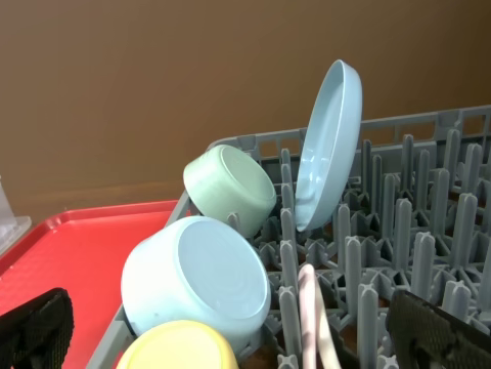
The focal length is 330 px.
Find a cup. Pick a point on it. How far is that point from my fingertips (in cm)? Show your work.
Where the fingertips would meet: at (229, 305), depth ≈ 9.5 cm
Cup: at (178, 346), depth ≈ 16.3 cm
Forward = object depth − fingertip depth = 16.3 − 9.5 = 6.8 cm
Right of the fingertips ≈ -2.5 cm
Down from the fingertips ≈ 4.5 cm
Distance = √(forward² + right² + down²) = √(6.8² + (-2.5)² + 4.5²) = 8.5 cm
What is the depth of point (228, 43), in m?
0.556
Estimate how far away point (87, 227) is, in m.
0.555
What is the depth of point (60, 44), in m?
0.598
